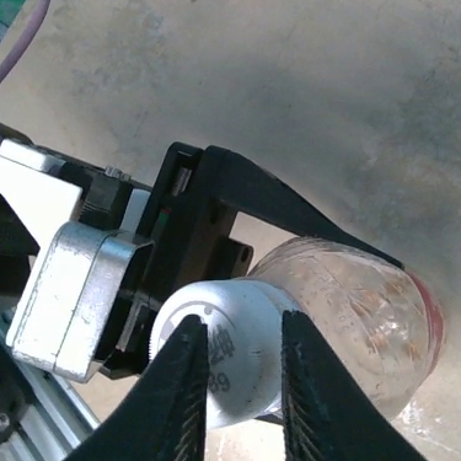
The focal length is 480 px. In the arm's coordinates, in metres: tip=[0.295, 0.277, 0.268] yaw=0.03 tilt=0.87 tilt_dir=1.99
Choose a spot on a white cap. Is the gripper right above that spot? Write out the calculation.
White cap: pixel (239, 347)
Where the gripper would land: (249, 338)
Offset right in the picture: about -0.002 m
Offset up in the picture: about -0.001 m
Picture right, in the arm's axes = (cos(yaw), sin(yaw)) = (cos(0.03), sin(0.03)) = (1.000, 0.030)
Picture up, in the arm's axes = (-sin(yaw), cos(yaw)) = (-0.030, 1.000)
Move = offset right * picture right + offset up * picture up = -0.002 * (1.000, 0.030) + (-0.001) * (-0.030, 1.000) = (-0.002, -0.001) m
New position = tip + move = (0.295, 0.277) + (-0.002, -0.001) = (0.293, 0.276) m
Distance to move = sqrt((-0.002)^2 + (-0.001)^2) = 0.002 m
Lined up (within 0.02 m)? 0.002 < 0.02, so yes
